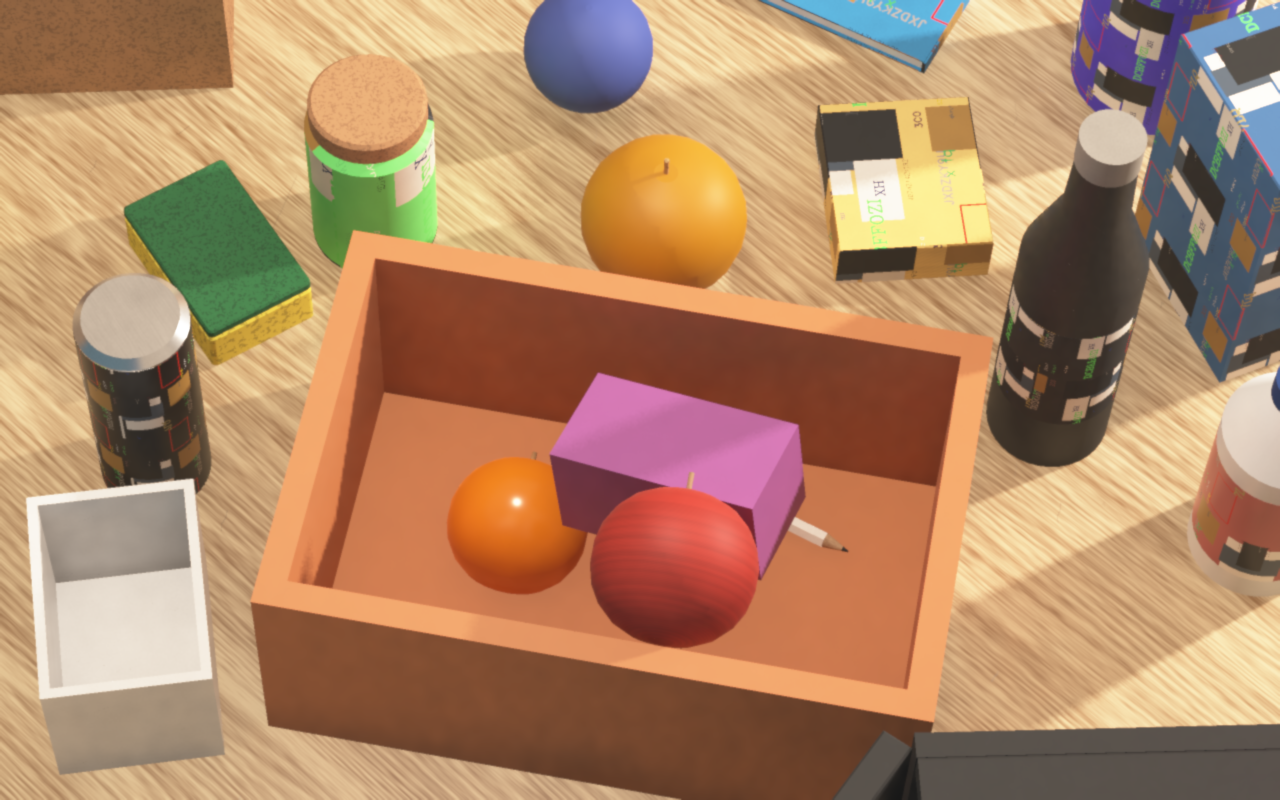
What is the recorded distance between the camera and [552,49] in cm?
176.2

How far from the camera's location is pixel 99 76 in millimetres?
1797

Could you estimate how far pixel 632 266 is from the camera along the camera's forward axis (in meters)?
1.70

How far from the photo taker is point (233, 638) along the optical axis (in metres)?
1.64

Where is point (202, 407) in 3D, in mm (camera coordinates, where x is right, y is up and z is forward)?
(-206, -4, 1641)

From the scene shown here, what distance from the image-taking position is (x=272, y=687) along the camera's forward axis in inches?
62.36

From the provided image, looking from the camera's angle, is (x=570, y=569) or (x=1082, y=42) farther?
(x=1082, y=42)

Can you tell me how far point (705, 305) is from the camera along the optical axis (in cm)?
160.5

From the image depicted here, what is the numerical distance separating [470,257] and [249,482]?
169 mm

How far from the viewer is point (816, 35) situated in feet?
6.04

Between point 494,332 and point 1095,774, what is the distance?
0.40 meters

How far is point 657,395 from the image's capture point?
1594mm

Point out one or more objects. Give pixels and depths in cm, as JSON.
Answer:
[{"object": "sponge", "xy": [220, 261], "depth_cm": 171.6}, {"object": "box", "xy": [902, 190], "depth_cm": 175.3}]

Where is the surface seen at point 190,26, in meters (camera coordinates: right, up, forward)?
(-0.227, 0.189, 1.766)

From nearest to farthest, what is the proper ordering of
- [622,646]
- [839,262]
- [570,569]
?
[622,646] → [570,569] → [839,262]

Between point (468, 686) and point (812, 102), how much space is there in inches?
16.70

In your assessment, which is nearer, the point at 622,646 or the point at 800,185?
the point at 622,646
